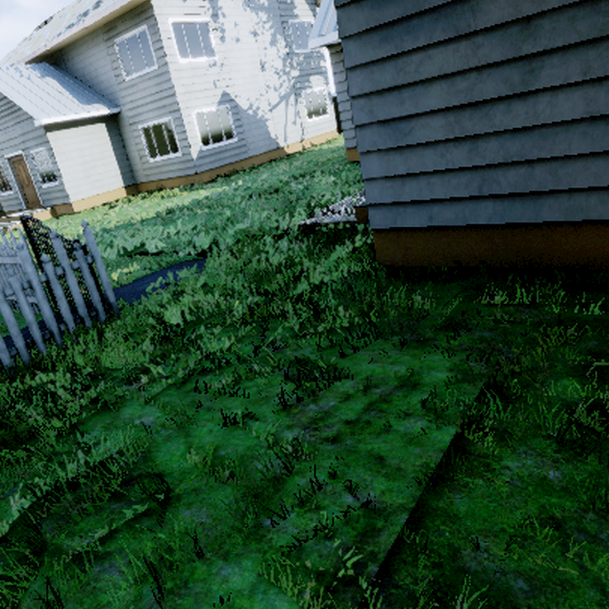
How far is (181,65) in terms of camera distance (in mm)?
16073

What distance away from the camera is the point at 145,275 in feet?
24.5

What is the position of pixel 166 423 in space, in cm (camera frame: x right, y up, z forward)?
(-90, -76, 308)

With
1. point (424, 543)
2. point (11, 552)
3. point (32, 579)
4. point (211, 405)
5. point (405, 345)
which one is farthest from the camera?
point (405, 345)

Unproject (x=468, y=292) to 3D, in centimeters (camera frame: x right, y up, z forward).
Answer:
(136, 11, 416)

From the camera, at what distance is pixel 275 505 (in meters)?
2.30

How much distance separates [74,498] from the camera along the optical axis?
258 centimetres

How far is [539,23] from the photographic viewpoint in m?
3.42

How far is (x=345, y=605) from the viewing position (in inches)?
70.9

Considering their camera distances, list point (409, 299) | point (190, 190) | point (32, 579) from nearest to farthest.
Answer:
point (32, 579)
point (409, 299)
point (190, 190)

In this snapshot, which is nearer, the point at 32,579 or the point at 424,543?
the point at 424,543

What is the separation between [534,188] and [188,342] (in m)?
3.14

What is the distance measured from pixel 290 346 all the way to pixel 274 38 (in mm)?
19877

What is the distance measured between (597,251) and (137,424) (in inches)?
143

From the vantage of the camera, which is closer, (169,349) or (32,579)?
(32,579)

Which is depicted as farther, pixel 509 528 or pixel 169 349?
pixel 169 349

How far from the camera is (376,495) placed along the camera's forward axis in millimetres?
2253

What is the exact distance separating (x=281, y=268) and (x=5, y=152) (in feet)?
60.2

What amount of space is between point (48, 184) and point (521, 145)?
18.1 meters

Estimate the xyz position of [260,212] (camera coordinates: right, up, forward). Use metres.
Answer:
(-0.81, 1.68, 8.64)

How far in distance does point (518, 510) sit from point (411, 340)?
5.28ft

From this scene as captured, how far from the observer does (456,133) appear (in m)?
4.01

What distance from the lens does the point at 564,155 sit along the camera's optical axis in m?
3.69
